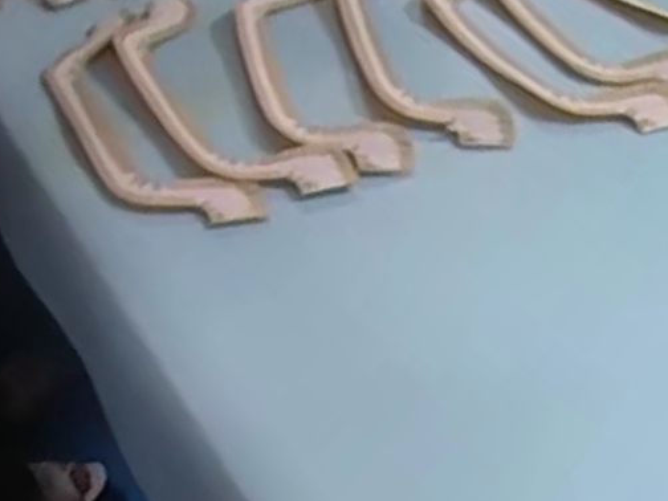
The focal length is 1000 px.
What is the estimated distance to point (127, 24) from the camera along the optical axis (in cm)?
77.8

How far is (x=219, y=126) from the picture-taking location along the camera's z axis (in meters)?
0.704

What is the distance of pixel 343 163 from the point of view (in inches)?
25.57

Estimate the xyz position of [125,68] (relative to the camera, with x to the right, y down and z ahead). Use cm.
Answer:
(-15.2, -13.2, 74.7)

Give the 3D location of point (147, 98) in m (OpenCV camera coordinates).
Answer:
(-0.130, -0.105, 0.716)

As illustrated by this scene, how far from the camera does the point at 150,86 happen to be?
726 mm

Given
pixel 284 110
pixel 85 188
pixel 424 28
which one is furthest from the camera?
pixel 424 28

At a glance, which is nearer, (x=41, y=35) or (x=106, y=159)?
(x=106, y=159)

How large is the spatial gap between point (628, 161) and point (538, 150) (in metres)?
0.058

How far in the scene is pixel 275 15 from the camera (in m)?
0.786

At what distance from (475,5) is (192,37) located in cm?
21.7

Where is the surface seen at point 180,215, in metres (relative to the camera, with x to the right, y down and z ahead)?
(-0.094, -0.021, 0.619)

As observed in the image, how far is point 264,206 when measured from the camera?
2.072 ft

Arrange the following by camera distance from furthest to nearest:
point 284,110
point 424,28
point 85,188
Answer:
1. point 424,28
2. point 284,110
3. point 85,188

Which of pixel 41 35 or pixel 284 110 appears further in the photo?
pixel 41 35

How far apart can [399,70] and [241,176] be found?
0.492 feet

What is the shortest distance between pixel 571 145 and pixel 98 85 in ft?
1.084

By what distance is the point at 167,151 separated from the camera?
68.5 centimetres

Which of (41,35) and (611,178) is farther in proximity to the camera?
(41,35)

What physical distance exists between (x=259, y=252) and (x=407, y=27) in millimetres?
258

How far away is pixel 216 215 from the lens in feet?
2.029

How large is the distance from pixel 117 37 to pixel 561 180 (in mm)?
351

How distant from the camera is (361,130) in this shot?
66.7cm
